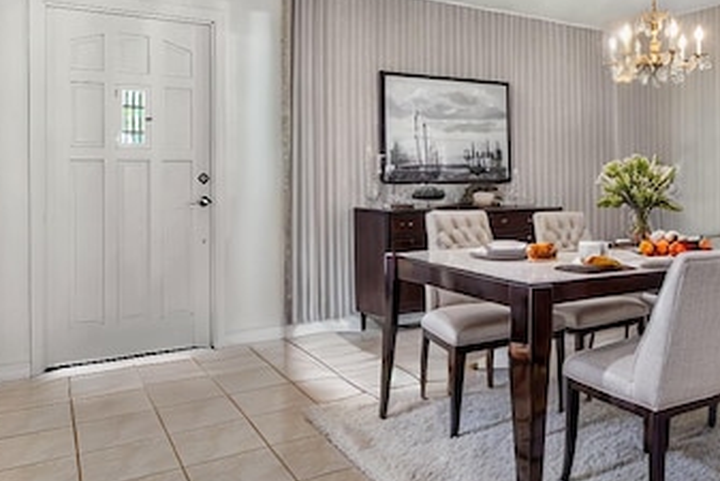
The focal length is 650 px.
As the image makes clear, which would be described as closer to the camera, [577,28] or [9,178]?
[9,178]

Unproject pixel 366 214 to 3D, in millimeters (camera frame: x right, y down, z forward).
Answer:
(61, -196, 4759)

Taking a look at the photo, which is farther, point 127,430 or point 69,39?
point 69,39

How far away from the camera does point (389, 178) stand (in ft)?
16.4

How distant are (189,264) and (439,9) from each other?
2.74 metres

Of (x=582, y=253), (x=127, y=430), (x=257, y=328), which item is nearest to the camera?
(x=582, y=253)

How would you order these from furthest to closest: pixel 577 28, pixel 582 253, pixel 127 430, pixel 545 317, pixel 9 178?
pixel 577 28
pixel 9 178
pixel 127 430
pixel 582 253
pixel 545 317

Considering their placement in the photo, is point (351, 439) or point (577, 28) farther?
point (577, 28)

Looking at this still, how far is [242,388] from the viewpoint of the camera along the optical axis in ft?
12.2

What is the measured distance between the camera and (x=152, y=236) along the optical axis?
4.39 m

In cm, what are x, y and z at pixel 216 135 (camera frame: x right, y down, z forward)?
(-94, -71, 441)

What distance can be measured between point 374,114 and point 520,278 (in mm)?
2901

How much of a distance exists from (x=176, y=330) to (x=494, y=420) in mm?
2387

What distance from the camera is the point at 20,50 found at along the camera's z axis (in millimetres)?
3872

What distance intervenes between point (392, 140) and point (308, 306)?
1.39 m

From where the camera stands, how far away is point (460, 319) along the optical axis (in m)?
2.95

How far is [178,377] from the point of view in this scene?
3975mm

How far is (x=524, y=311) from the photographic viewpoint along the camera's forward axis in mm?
2178

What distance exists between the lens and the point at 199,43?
4355 millimetres

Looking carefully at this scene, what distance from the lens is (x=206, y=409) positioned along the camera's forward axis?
3.43m

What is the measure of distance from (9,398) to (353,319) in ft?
7.18

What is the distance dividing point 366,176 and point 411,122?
1.84 feet

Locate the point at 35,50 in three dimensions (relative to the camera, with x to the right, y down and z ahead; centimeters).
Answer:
(-187, -112, 389)
